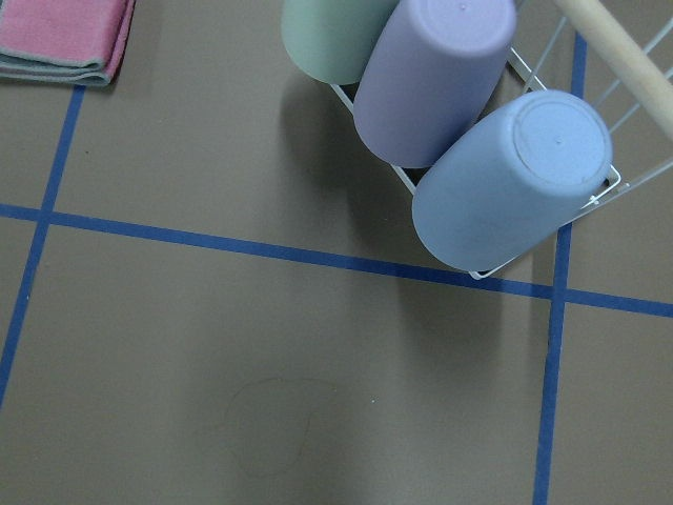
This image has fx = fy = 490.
<question>What distance is point (298, 219) from the camera at? Roughly is fine.</question>
<answer>~38 centimeters.</answer>
<question>In the actual world, point (406, 322) is how far from point (320, 147)? Roughly is fine.</question>
<answer>~15 centimeters.</answer>
<question>As seen in the photo, which lies farther from the camera: point (605, 53) or point (320, 147)?</question>
<answer>Point (320, 147).</answer>
